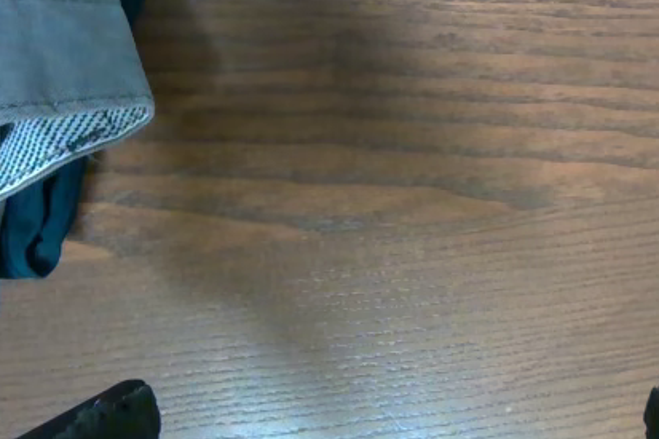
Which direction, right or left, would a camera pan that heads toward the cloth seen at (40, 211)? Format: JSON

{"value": "left"}

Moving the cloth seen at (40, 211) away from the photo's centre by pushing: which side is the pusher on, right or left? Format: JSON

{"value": "right"}

